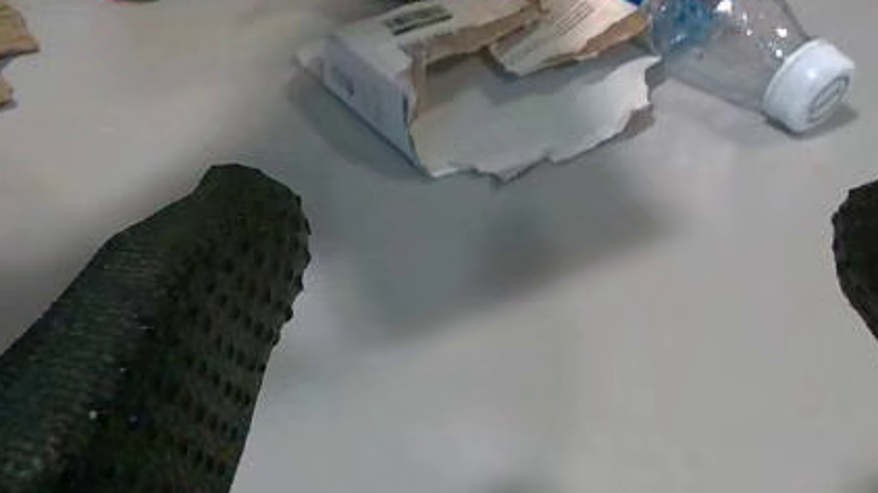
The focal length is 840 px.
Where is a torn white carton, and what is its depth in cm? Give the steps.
Pixel: (504, 73)
Edge pixels: (375, 126), (641, 17)
Span in the image = sqrt((641 - 375)^2 + (126 - 17)^2) = 287 px
Physical span ≈ 10.5 cm
Depth = focal length * physical span / span in the image = 840 * 10.5 / 287 = 30.7 cm
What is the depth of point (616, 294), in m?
0.23
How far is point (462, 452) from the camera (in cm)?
18.9
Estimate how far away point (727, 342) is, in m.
0.21
